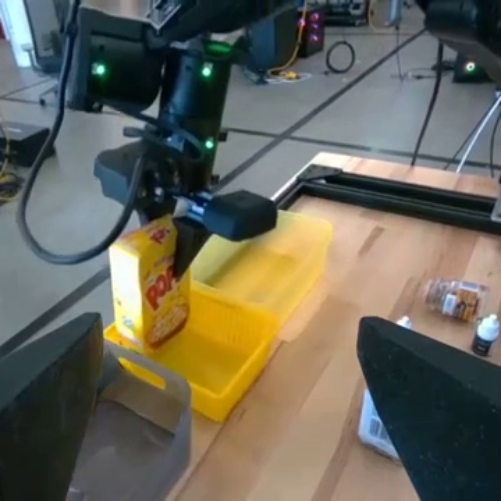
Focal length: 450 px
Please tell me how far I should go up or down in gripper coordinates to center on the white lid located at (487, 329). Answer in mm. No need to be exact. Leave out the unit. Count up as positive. -164
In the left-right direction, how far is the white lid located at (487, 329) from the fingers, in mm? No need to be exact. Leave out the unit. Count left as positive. -282
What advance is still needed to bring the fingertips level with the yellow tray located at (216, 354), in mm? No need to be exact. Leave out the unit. 332
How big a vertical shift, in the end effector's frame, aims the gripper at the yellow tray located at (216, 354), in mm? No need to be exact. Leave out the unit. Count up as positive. -217
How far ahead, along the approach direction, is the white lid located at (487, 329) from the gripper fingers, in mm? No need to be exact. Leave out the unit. 294
